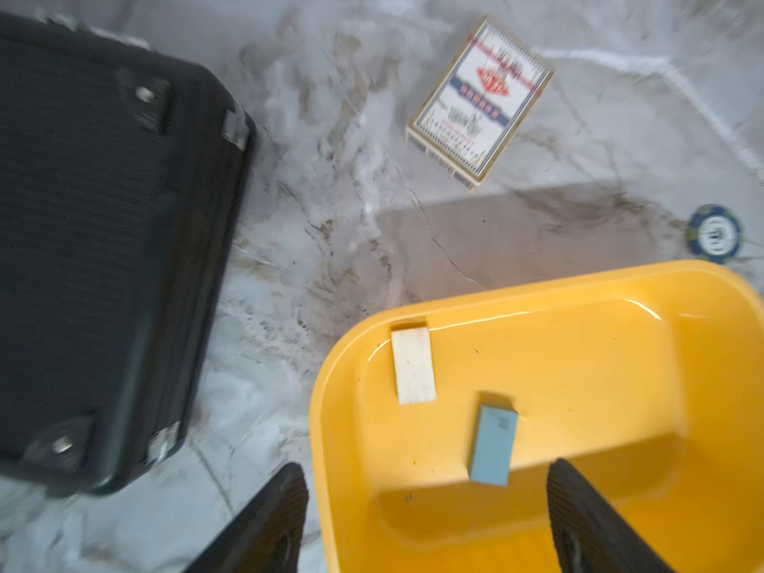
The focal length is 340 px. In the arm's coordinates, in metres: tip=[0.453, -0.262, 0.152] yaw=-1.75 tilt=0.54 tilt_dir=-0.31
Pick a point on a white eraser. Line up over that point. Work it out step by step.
White eraser: at (412, 365)
Spot straight below the gripper: (412, 381)
Offset right in the picture ≈ -0.001 m
Offset up in the picture ≈ 0.009 m
Picture right, in the arm's axes = (cos(yaw), sin(yaw)) = (cos(-1.75), sin(-1.75)) = (-0.178, -0.984)
Picture up, in the arm's axes = (-sin(yaw), cos(yaw)) = (0.984, -0.178)
Move = offset right × picture right + offset up × picture up = -0.001 × (-0.178, -0.984) + 0.009 × (0.984, -0.178) = (0.009, -0.001) m
Target = tip + move = (0.453, -0.262) + (0.009, -0.001) = (0.462, -0.263) m
Length of the move = √(0.009² + (-0.001)²) = 0.009 m
Lined up to begin with (within 0.02 m)? 0.009 < 0.02, so yes
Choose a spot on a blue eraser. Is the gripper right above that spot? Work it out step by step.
Blue eraser: at (495, 444)
Spot straight below the gripper: (412, 381)
Offset right in the picture ≈ 0.051 m
Offset up in the picture ≈ -0.037 m
Picture right, in the arm's axes = (cos(yaw), sin(yaw)) = (cos(-1.75), sin(-1.75)) = (-0.178, -0.984)
Picture up, in the arm's axes = (-sin(yaw), cos(yaw)) = (0.984, -0.178)
Move = offset right × picture right + offset up × picture up = 0.051 × (-0.178, -0.984) + (-0.037) × (0.984, -0.178) = (-0.045, -0.044) m
Target = tip + move = (0.453, -0.262) + (-0.045, -0.044) = (0.408, -0.306) m
Length of the move = √((-0.045)² + (-0.044)²) = 0.063 m
Lined up (within 0.02 m)? 0.063 ≥ 0.02, so no
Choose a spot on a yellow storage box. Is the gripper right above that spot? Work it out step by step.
Yellow storage box: at (604, 390)
Spot straight below the gripper: (412, 381)
Offset right in the picture ≈ 0.130 m
Offset up in the picture ≈ -0.009 m
Picture right, in the arm's axes = (cos(yaw), sin(yaw)) = (cos(-1.75), sin(-1.75)) = (-0.178, -0.984)
Picture up, in the arm's axes = (-sin(yaw), cos(yaw)) = (0.984, -0.178)
Move = offset right × picture right + offset up × picture up = 0.130 × (-0.178, -0.984) + (-0.009) × (0.984, -0.178) = (-0.032, -0.126) m
Target = tip + move = (0.453, -0.262) + (-0.032, -0.126) = (0.421, -0.388) m
Length of the move = √((-0.032)² + (-0.126)²) = 0.130 m
Lined up (within 0.02 m)? 0.130 ≥ 0.02, so no
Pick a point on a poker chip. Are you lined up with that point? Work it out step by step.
Poker chip: at (714, 232)
Spot straight below the gripper: (412, 381)
Offset right in the picture ≈ 0.213 m
Offset up in the picture ≈ 0.092 m
Picture right, in the arm's axes = (cos(yaw), sin(yaw)) = (cos(-1.75), sin(-1.75)) = (-0.178, -0.984)
Picture up, in the arm's axes = (-sin(yaw), cos(yaw)) = (0.984, -0.178)
Move = offset right × picture right + offset up × picture up = 0.213 × (-0.178, -0.984) + 0.092 × (0.984, -0.178) = (0.053, -0.226) m
Target = tip + move = (0.453, -0.262) + (0.053, -0.226) = (0.506, -0.488) m
Length of the move = √(0.053² + (-0.226)²) = 0.232 m
Lined up (within 0.02 m)? 0.232 ≥ 0.02, so no
